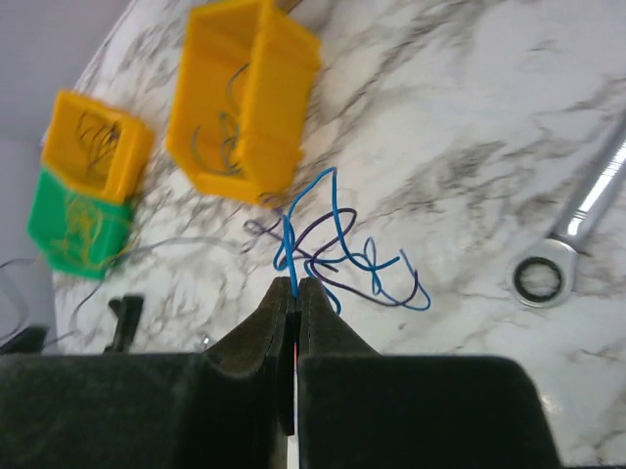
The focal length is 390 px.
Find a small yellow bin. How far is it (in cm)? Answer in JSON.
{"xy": [96, 147], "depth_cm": 63.4}
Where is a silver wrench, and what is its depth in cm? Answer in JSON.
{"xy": [555, 253], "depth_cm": 23.5}
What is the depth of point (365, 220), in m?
0.330
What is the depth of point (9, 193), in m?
0.804
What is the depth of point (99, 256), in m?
0.549
